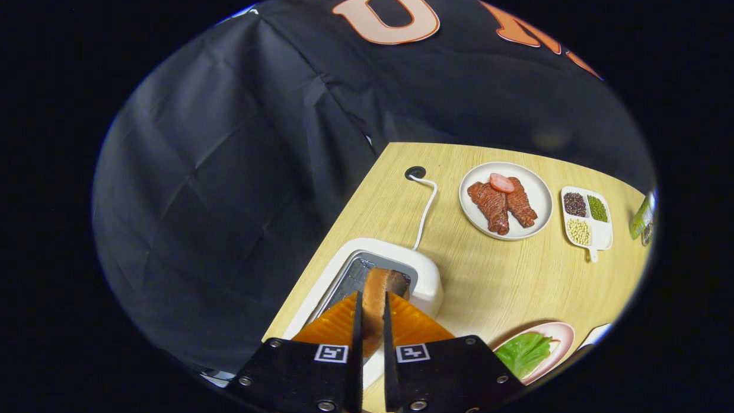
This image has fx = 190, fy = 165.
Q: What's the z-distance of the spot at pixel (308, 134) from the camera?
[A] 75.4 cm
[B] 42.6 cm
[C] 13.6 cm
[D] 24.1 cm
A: A
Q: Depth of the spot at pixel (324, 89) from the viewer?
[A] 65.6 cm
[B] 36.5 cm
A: A
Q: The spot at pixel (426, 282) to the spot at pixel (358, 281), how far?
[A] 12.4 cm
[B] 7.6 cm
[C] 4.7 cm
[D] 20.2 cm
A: B
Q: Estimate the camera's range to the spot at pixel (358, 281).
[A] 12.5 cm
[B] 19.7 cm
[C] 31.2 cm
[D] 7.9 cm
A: B
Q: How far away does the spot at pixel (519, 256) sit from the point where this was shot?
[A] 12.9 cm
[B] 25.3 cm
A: B
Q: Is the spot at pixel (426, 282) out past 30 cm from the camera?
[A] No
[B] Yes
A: A
